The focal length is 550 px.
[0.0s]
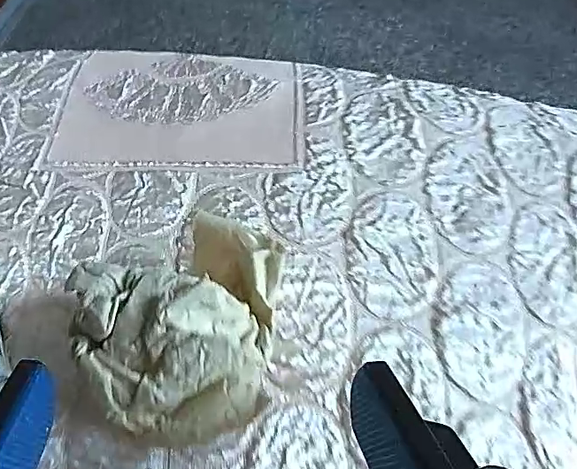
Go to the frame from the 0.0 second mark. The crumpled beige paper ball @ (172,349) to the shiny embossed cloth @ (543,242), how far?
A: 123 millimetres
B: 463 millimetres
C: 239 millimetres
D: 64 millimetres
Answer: A
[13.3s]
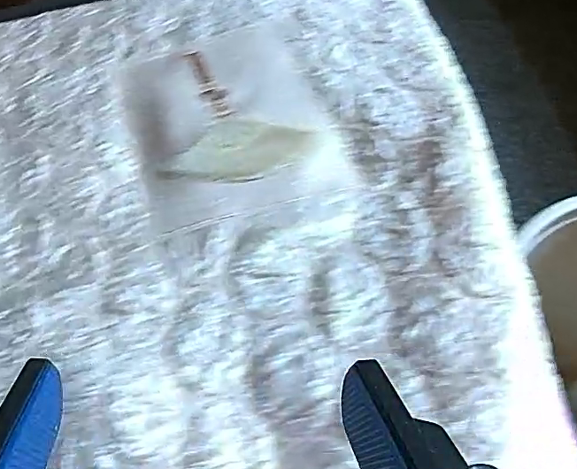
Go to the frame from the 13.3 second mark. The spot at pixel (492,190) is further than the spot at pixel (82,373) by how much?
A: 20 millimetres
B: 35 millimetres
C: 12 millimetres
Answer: B
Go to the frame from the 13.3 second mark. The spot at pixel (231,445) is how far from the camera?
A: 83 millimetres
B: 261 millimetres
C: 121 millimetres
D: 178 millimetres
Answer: D
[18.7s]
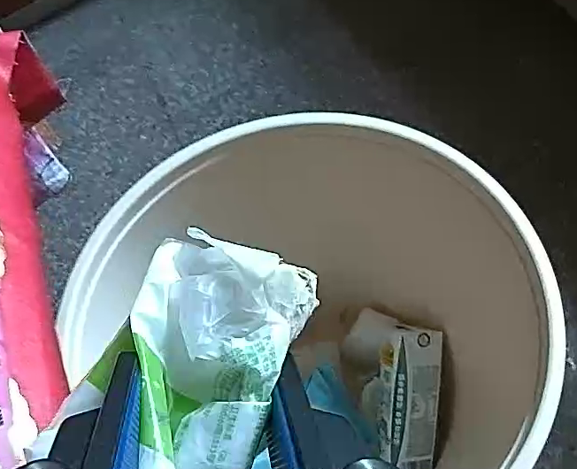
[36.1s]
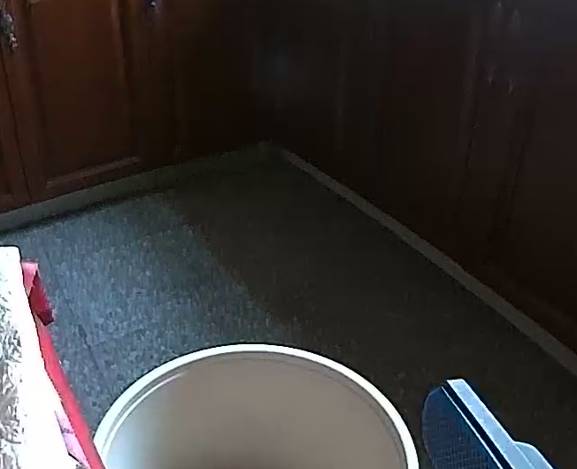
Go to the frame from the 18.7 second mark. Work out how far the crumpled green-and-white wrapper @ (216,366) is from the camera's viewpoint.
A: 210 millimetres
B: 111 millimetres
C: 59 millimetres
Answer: B
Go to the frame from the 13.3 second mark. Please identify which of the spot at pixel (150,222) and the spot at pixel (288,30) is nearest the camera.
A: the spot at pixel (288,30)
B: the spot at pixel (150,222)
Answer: B
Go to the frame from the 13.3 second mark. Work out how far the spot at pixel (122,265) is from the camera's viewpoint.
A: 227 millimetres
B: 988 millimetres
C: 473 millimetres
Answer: A
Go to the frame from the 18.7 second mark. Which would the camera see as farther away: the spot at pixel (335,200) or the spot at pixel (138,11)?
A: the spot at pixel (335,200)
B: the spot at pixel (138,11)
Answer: B
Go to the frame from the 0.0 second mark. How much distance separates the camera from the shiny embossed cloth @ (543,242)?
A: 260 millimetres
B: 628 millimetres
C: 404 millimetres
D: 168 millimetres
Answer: D
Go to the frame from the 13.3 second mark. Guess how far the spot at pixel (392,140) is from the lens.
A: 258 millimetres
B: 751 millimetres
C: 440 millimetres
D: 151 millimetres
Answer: A
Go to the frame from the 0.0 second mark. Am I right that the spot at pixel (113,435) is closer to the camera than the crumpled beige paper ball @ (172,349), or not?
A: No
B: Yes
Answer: A
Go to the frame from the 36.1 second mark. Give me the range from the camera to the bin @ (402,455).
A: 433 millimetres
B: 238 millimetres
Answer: A
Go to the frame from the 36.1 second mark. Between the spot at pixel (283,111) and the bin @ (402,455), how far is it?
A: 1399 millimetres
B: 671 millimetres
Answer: A
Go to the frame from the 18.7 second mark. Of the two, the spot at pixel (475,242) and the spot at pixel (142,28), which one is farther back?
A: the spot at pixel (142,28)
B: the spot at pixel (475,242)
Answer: A
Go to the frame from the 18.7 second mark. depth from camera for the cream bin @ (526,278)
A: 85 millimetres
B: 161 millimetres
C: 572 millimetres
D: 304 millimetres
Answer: D
